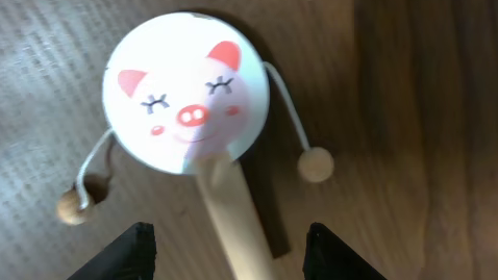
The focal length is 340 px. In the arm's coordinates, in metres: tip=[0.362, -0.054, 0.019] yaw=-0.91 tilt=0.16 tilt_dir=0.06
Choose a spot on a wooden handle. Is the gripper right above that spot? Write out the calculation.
Wooden handle: at (222, 182)
Going straight down, the gripper lands at: (214, 196)
Error right in the picture ≈ 0.003 m
Error up in the picture ≈ 0.005 m
Picture right, in the arm's axes = (cos(yaw), sin(yaw)) = (cos(-0.91), sin(-0.91)) = (0.614, -0.790)
Picture up, in the arm's axes = (-sin(yaw), cos(yaw)) = (0.790, 0.614)
Move = error right × picture right + error up × picture up = 0.003 × (0.614, -0.790) + 0.005 × (0.790, 0.614) = (0.006, 0.001) m
Goal = tip + move = (0.362, -0.054) + (0.006, 0.001) = (0.368, -0.053) m
Distance to move = √(0.006² + 0.001²) = 0.006 m
Lined up (within 0.02 m)? 0.006 < 0.02, so yes
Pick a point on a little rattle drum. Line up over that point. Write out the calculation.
Little rattle drum: at (187, 86)
Going straight down, the gripper lands at: (214, 196)
Error right in the picture ≈ -0.009 m
Error up in the picture ≈ 0.040 m
Picture right, in the arm's axes = (cos(yaw), sin(yaw)) = (cos(-0.91), sin(-0.91)) = (0.614, -0.790)
Picture up, in the arm's axes = (-sin(yaw), cos(yaw)) = (0.790, 0.614)
Move = error right × picture right + error up × picture up = -0.009 × (0.614, -0.790) + 0.040 × (0.790, 0.614) = (0.026, 0.032) m
Goal = tip + move = (0.362, -0.054) + (0.026, 0.032) = (0.388, -0.022) m
Distance to move = √(0.026² + 0.032²) = 0.041 m
Lined up to begin with (within 0.02 m)? 0.041 ≥ 0.02, so no
